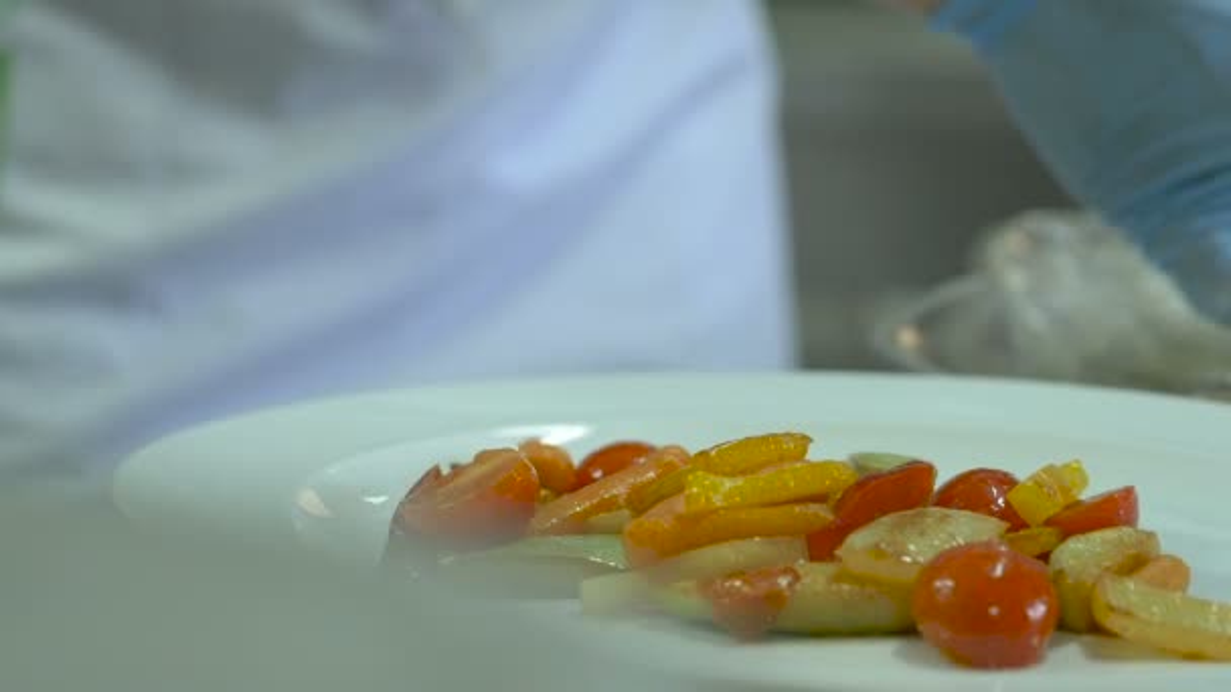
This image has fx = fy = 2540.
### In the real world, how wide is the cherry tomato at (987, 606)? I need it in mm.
26 millimeters

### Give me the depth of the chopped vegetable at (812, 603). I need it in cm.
46.3 centimeters

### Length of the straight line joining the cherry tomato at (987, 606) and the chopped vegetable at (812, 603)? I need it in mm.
36 millimeters

